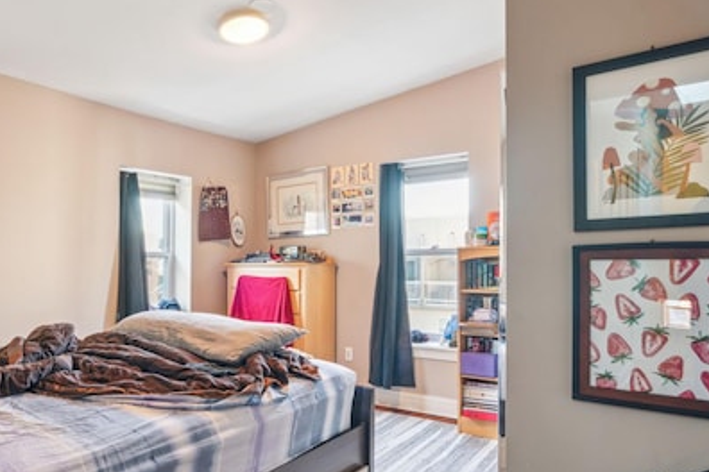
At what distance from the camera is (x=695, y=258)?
51.7 inches

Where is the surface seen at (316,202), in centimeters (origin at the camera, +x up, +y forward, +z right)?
(30, 456, -38)

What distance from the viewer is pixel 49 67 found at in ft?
9.13

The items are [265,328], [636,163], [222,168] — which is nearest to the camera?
[636,163]

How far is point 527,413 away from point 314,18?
2293 millimetres

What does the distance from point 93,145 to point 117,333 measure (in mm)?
1765

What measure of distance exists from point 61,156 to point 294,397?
245 cm

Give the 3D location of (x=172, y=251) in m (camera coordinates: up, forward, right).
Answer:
(-0.13, 4.15, -1.62)

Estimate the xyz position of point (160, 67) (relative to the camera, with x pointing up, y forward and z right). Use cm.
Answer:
(108, 302, -124)

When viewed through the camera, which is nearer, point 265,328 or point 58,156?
point 265,328

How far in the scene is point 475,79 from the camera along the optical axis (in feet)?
13.0

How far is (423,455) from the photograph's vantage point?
3.19 metres

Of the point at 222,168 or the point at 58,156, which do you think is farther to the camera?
the point at 222,168

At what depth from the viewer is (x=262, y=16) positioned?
2.64 m

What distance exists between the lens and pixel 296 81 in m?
3.62

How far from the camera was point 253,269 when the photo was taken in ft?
13.9

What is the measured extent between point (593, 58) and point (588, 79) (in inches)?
2.2

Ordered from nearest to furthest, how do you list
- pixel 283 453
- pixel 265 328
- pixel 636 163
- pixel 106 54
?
pixel 636 163, pixel 283 453, pixel 265 328, pixel 106 54

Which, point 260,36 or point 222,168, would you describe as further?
point 222,168

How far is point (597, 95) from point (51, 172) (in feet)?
10.2

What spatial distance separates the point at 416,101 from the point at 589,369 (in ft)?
10.3

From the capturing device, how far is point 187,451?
1.41 m

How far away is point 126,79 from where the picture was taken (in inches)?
122
